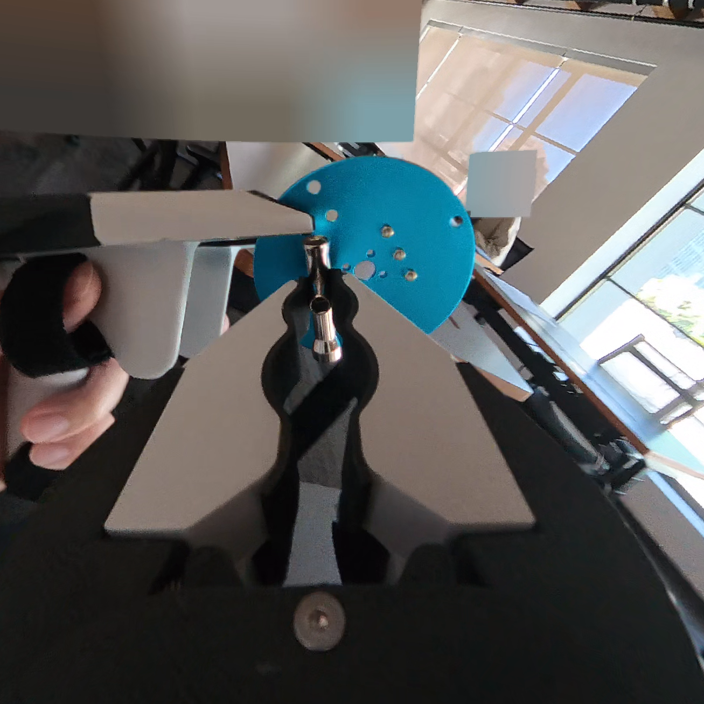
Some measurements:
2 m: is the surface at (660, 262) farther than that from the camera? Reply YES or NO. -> YES
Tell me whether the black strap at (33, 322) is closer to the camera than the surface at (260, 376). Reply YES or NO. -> NO
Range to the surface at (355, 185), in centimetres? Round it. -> 13
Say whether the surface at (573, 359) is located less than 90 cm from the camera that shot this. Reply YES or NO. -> NO
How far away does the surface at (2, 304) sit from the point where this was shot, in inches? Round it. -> 5
